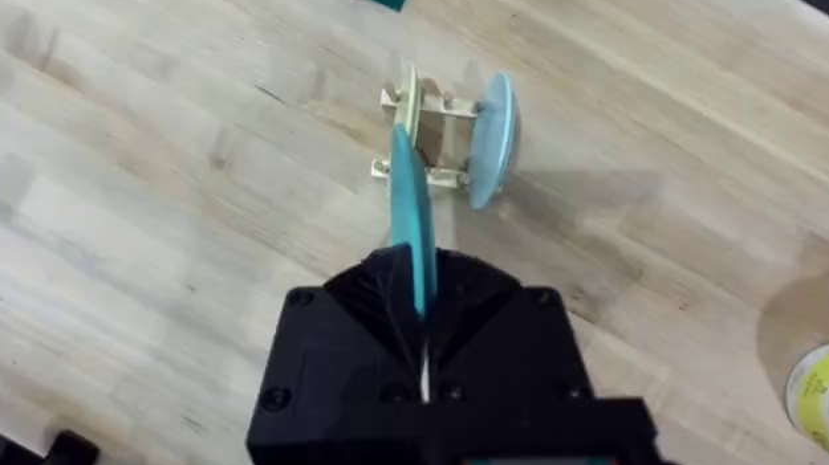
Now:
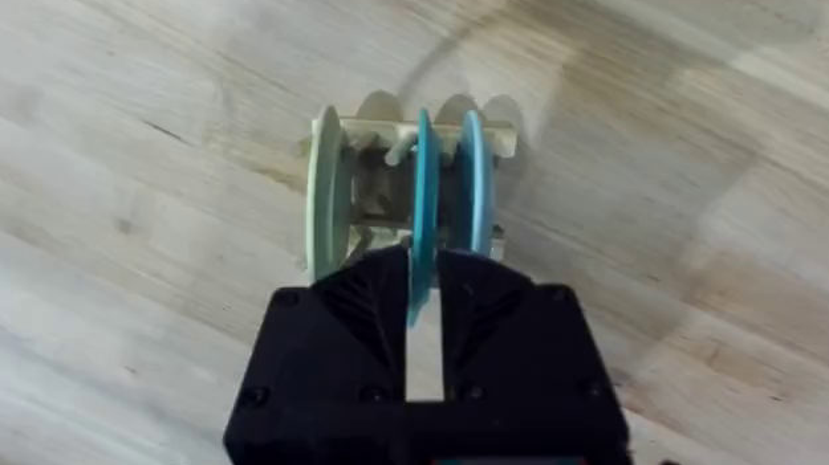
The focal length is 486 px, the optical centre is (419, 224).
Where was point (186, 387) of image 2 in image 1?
[237, 304]
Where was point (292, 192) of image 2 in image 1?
[356, 143]
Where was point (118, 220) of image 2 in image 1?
[215, 159]
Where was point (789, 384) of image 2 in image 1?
[690, 297]
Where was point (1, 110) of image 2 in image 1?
[144, 70]
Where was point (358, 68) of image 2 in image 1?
[415, 62]
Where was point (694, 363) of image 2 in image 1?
[628, 280]
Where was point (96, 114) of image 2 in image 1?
[219, 78]
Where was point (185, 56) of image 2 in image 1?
[296, 45]
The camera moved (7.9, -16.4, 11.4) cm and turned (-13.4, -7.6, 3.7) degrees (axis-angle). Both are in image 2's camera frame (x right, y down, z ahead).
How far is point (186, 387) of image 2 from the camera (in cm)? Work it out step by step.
Same point in image 1: (237, 304)
Lens distortion: small
Corrected for the turn = (237, 304) rotated by (13.4, 7.6, -3.7) degrees = (311, 198)
Shift in y = 198 - 387 = -189 px
Pixels from centre = 198 - 224 = -26 px
Depth = (focal length · move down - pixels from centre · move ahead) / shift = (486 · (-16.4) - (-26) · 11.4) / (-189) = (-7970.4 - (-296.4)) / (-189) = -7674 / (-189) = 40.6 cm
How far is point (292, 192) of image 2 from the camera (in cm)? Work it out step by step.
Same point in image 1: (356, 143)
Lens distortion: small
Corrected for the turn = (356, 143) rotated by (13.4, 7.6, -3.7) degrees = (410, 23)
Shift in y = 23 - 192 = -169 px
Pixels from centre = 23 - 224 = -201 px
Depth = (focal length · move down - pixels from centre · move ahead) / shift = (486 · (-16.4) - (-201) · 11.4) / (-169) = (-7970.4 - (-2291.4)) / (-169) = -5679 / (-169) = 33.6 cm
